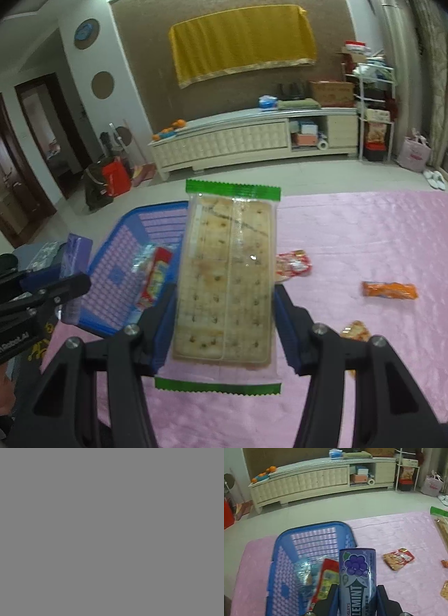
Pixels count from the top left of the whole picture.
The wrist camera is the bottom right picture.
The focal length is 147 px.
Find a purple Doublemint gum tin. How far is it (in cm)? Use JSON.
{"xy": [357, 597], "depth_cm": 10.0}
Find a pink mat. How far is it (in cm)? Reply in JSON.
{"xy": [414, 538], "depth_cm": 48.3}
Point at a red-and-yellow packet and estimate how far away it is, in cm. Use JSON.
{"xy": [323, 578], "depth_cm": 30.6}
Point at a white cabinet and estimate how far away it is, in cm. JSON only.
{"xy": [318, 480], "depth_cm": 139.2}
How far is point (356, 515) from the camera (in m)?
1.32
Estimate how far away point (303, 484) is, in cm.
136.9
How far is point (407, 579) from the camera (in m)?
0.37
